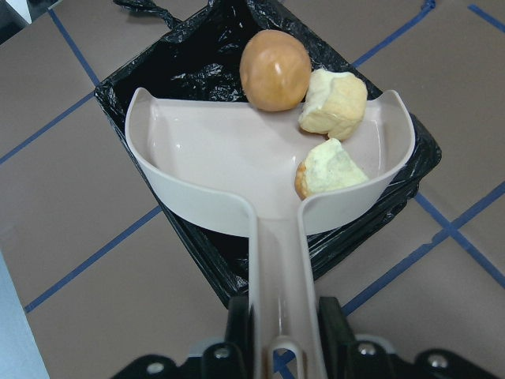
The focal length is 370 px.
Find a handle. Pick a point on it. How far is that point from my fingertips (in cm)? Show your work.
Where the fingertips would meet: pixel (283, 322), depth: about 16.0 cm
Handle: pixel (281, 280), depth: about 16.3 cm
Ahead = object depth - fingertip depth = 16.3 - 16.0 = 0.3 cm
Right of the fingertips: about -0.1 cm
Down from the fingertips: about -1.7 cm
Total distance = sqrt(ahead^2 + right^2 + down^2) = sqrt(0.3^2 + (-0.1)^2 + (-1.7)^2) = 1.7 cm
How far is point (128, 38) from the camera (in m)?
0.599
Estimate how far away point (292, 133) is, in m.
0.295
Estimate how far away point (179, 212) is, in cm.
21.1
